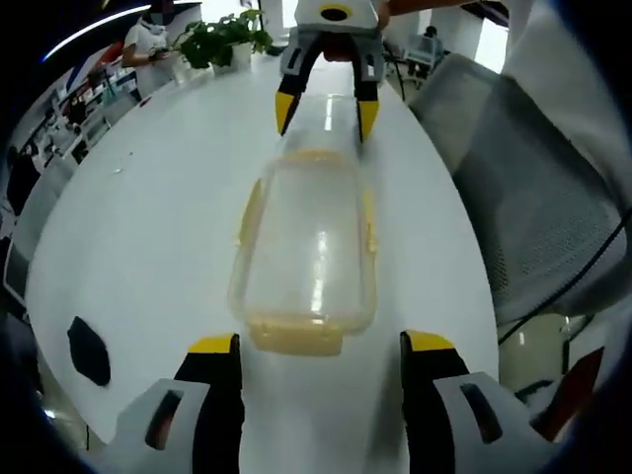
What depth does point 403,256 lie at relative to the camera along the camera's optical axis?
172 mm

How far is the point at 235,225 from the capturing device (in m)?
0.187

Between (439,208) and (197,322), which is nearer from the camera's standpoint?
(197,322)

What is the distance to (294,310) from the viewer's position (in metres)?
0.148

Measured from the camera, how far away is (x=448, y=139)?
0.917ft

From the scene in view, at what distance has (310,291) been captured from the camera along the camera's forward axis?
15.6 centimetres

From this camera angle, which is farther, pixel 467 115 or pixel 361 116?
pixel 467 115

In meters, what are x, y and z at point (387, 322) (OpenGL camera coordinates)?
(0.050, -0.063, -0.143)

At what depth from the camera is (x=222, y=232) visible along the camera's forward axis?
18.3cm

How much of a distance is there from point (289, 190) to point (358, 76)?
0.143 m

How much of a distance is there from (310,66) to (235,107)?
0.254 meters

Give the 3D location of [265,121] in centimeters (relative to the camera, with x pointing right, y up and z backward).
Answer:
(-9.1, 18.7, -29.4)

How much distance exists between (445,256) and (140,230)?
0.338m

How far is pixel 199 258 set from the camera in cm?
16.8

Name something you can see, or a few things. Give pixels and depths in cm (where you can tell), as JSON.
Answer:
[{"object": "clear container", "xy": [308, 252]}, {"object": "white table", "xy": [148, 217], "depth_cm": 19.5}]

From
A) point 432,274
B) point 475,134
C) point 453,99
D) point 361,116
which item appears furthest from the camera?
point 453,99

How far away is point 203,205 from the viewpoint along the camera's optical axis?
0.659ft

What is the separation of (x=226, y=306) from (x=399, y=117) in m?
0.384
